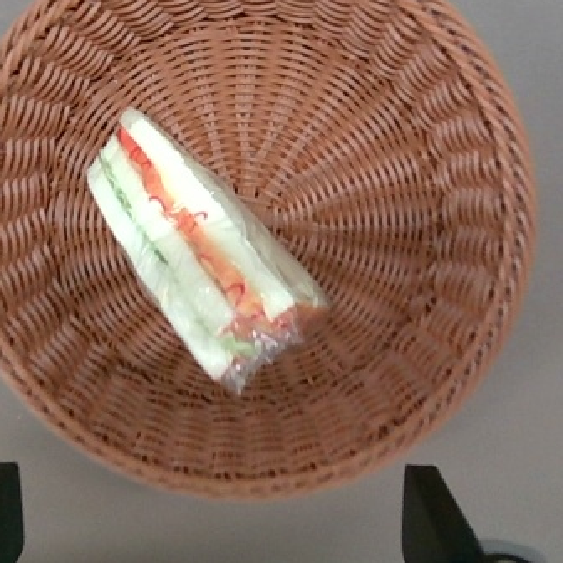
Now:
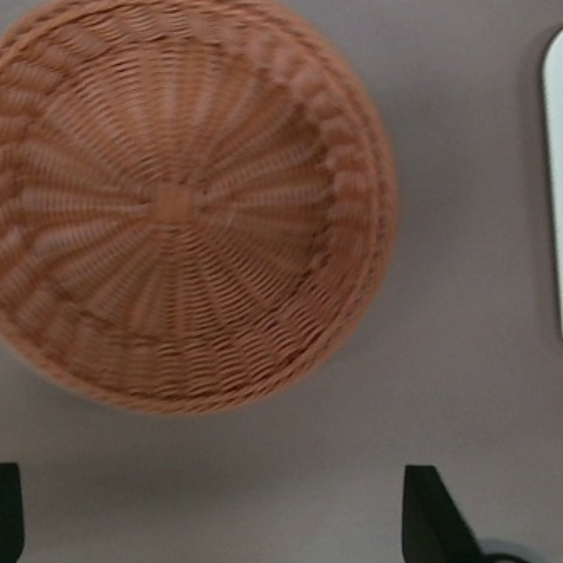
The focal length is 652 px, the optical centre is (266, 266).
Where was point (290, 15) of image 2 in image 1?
out of view
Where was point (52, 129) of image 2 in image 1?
[98, 124]
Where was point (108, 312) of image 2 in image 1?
[148, 360]
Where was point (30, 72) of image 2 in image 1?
[75, 45]
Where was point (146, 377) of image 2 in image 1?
[192, 447]
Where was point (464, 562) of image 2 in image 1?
on the gripper
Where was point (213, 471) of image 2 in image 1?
out of view
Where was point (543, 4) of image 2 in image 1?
out of view
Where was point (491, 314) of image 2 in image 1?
out of view
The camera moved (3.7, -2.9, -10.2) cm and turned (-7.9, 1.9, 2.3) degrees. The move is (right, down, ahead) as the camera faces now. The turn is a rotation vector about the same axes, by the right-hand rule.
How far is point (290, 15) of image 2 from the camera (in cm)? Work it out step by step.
Same point in image 1: out of view, so can't triangulate
Depth ≈ 37.7 cm
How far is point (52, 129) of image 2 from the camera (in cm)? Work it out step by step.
Same point in image 1: (98, 124)
Lens distortion: small
Corrected for the turn = (98, 124) rotated by (7.9, -1.9, -2.3) degrees = (60, 32)
Disparity in y = 32 - 129 = -97 px
Pixels from centre = 32 - 266 = -234 px
Depth = (focal length * move down - pixels from centre * move ahead) / disparity = (652 * (-2.9) - (-234) * (-10.2)) / (-97) = (-1890.8 - 2386.8) / (-97) = -4277.6 / (-97) = 44.1 cm
